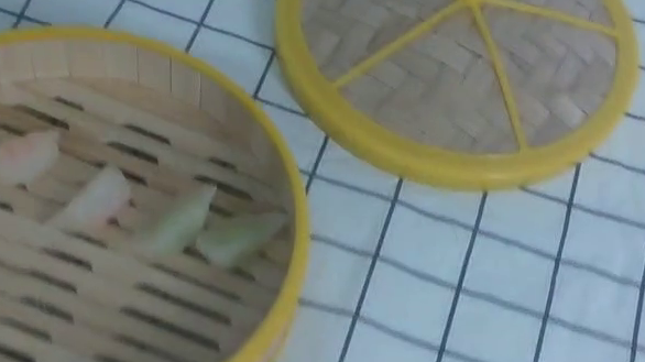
1. Need depth of point column 229, row 21 from the camera.
a: 102.5 cm b: 61.6 cm
b
2. Need depth of point column 602, row 330 from the camera.
a: 24.7 cm b: 52.9 cm c: 113.3 cm
b
3. Need depth of point column 80, row 168 from the camera.
a: 26.4 cm b: 98.8 cm c: 13.6 cm d: 51.1 cm
d
